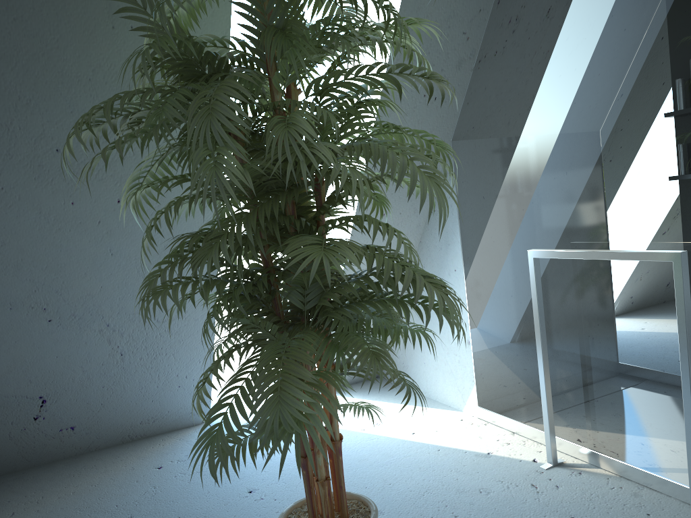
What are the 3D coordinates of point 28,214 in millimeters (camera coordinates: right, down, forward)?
(-1155, -163, 2176)

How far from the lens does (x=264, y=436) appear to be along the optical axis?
1.15m

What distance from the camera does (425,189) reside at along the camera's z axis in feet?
4.01

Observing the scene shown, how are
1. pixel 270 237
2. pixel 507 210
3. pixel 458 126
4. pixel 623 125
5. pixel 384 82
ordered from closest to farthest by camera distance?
pixel 270 237 → pixel 384 82 → pixel 623 125 → pixel 507 210 → pixel 458 126

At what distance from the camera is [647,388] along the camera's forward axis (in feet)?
6.77

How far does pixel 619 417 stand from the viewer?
2.19 meters

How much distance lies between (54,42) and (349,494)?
1.66 m

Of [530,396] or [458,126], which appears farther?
[458,126]

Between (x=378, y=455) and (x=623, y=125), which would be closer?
(x=623, y=125)

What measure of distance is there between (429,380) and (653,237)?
5.39 feet

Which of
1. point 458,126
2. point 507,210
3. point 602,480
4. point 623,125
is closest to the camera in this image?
point 623,125

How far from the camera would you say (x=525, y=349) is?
259cm

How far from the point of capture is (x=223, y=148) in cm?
123

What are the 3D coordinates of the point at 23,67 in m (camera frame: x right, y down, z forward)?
(-1.01, -0.60, 1.87)

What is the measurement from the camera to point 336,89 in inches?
62.1

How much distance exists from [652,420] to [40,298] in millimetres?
2354

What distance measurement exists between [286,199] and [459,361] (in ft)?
5.87

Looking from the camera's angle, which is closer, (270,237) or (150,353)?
(270,237)

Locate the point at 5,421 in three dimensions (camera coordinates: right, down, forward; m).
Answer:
(-1.56, 0.74, 2.75)

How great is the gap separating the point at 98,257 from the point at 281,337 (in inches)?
49.5

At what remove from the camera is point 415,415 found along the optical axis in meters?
3.11

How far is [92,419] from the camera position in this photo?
118 inches

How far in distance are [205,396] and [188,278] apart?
1974 millimetres
